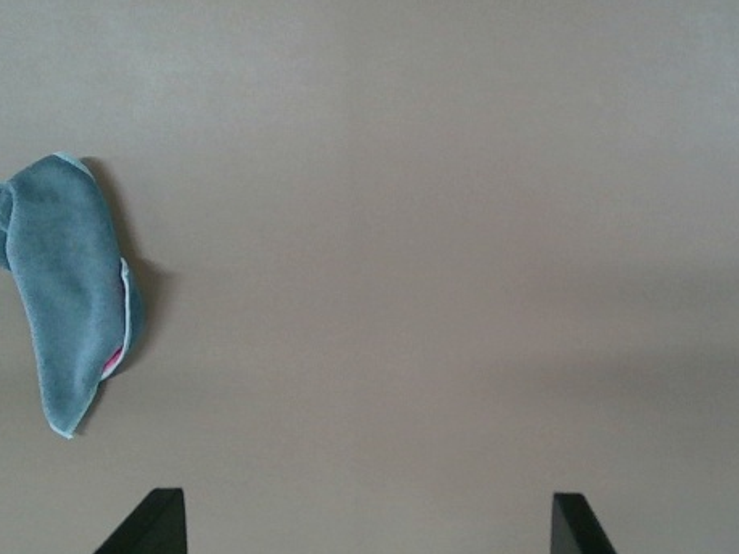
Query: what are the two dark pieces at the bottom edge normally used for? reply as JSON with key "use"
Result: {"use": "gripping and holding objects"}
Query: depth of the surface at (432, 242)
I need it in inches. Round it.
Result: 21 inches
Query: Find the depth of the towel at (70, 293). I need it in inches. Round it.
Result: 22 inches
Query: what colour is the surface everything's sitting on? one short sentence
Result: The surface is a plain greyish beige.
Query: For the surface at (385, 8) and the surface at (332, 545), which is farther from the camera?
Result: the surface at (332, 545)
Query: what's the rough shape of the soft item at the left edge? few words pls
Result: long, tapering to a point
